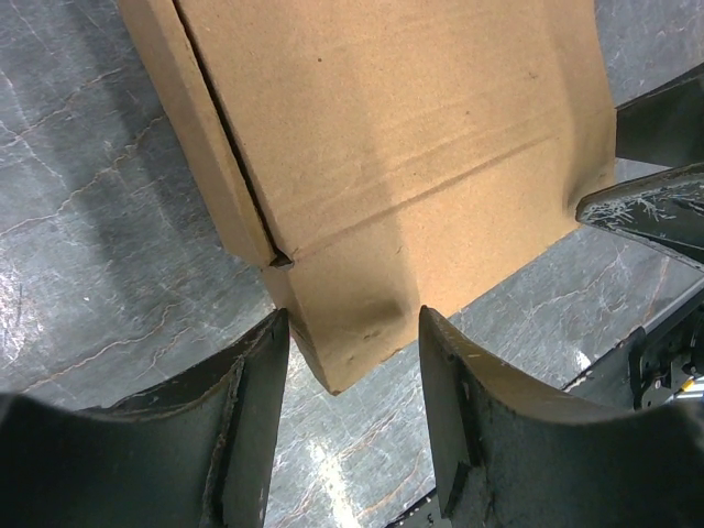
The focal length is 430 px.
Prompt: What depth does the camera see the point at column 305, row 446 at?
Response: 8 inches

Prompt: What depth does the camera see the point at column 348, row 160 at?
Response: 5 inches

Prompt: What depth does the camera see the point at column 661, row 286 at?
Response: 15 inches

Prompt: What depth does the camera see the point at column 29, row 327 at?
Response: 6 inches

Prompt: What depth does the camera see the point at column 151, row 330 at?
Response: 7 inches

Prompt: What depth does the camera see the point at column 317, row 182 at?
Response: 5 inches

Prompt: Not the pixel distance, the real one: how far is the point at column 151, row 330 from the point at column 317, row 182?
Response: 4 inches

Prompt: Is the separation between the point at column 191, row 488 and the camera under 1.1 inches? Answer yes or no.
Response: no

